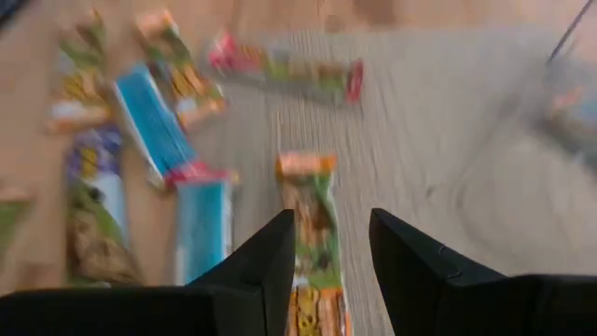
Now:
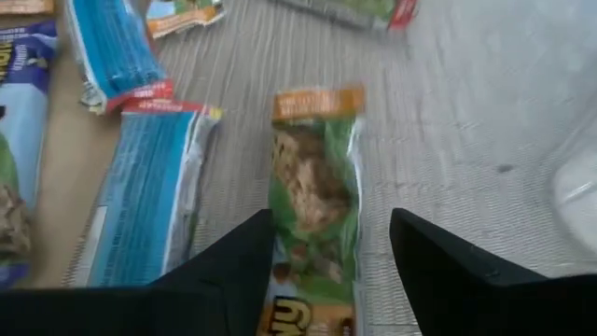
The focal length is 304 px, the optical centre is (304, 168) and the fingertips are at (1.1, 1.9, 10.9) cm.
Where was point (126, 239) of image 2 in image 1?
[199, 268]
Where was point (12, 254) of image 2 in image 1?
[132, 284]
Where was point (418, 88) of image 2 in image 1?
[370, 138]
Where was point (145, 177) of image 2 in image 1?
[201, 229]
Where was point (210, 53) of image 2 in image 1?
[224, 132]
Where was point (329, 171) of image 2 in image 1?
[318, 209]
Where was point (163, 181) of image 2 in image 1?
[212, 230]
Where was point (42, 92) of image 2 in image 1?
[120, 178]
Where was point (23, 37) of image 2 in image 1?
[100, 140]
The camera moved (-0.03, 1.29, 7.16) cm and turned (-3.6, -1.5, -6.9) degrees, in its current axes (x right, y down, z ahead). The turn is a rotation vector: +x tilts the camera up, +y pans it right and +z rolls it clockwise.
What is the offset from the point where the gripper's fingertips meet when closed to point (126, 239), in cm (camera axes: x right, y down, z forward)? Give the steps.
Same point in image 1: (199, 268)
Lens distortion: small
With the camera's turn undone = (199, 268) rotated by (3.6, 1.5, 6.9) degrees = (200, 234)
Disparity in x = 200 - 126 = 74 px
Pixels from centre = 200 - 304 = -104 px
Depth = (focal length × move right - pixels from centre × move ahead) / disparity = (304 × (-0.03) - (-104) × 7.16) / 74 = (-9.12 - (-744.64)) / 74 = 735.52 / 74 = 9.9 cm
Right of the camera = (x - centre x) × depth / focal length = (126 - 304) × 9.9 / 304 = -5.8 cm
Down from the camera = (y - centre y) × depth / focal length = (239 - 168) × 9.9 / 304 = 2.3 cm
Offset = (right, down, depth) - fingertips = (-5.8, 2.3, 9.9) - (1.1, 1.9, 10.9) = (-6.9, 0.4, -1.0) cm
Would closing now pinch that exact spot? no
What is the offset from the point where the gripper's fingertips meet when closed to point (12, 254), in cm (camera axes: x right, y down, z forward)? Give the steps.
Same point in image 1: (132, 284)
Lens distortion: small
With the camera's turn undone = (132, 284) rotated by (3.6, 1.5, 6.9) degrees = (134, 241)
Disparity in x = 134 - 12 = 122 px
Pixels from centre = 134 - 304 = -170 px
Depth = (focal length × move right - pixels from centre × move ahead) / disparity = (304 × (-0.03) - (-170) × 7.16) / 122 = (-9.12 - (-1217.2)) / 122 = 1208.08 / 122 = 9.9 cm
Right of the camera = (x - centre x) × depth / focal length = (12 - 304) × 9.9 / 304 = -9.5 cm
Down from the camera = (y - centre y) × depth / focal length = (254 - 168) × 9.9 / 304 = 2.8 cm
Offset = (right, down, depth) - fingertips = (-9.5, 2.8, 9.9) - (1.1, 1.9, 10.9) = (-10.6, 0.9, -1.0) cm
Would closing now pinch that exact spot? no
